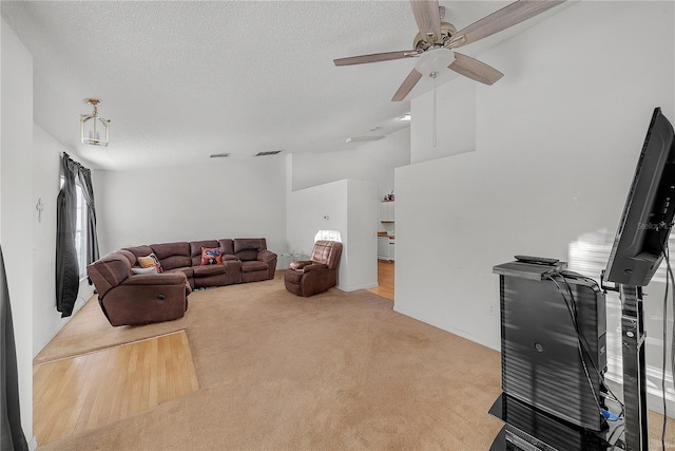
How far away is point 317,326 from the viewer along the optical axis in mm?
3514

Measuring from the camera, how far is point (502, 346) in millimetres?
1508

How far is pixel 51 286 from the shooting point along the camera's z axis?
10.9 feet

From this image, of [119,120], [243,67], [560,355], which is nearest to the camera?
[560,355]

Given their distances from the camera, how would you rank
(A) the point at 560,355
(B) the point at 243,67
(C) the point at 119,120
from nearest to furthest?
(A) the point at 560,355 < (B) the point at 243,67 < (C) the point at 119,120

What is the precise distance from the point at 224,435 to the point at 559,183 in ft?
10.8

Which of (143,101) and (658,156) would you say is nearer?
(658,156)

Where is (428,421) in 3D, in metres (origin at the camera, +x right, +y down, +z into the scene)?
(0.63, 1.35, 1.87)

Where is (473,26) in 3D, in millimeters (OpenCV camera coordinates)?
(857, -1254, 1714)

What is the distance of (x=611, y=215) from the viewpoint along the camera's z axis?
214 centimetres

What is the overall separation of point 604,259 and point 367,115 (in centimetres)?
335

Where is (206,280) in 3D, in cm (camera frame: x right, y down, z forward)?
(-269, 112, 555)

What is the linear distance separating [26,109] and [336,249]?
4.16 meters

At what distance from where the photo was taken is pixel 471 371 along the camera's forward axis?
2.47 meters

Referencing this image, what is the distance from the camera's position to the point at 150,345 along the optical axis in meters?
3.07

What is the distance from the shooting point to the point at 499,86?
9.24 feet

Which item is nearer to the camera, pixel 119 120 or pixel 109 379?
pixel 109 379

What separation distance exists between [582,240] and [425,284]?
1.75m

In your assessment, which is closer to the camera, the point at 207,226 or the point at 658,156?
the point at 658,156

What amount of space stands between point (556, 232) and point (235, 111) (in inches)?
143

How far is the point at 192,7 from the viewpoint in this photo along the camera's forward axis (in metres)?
1.65

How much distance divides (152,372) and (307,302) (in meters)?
2.34

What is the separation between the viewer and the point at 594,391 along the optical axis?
1.24 metres
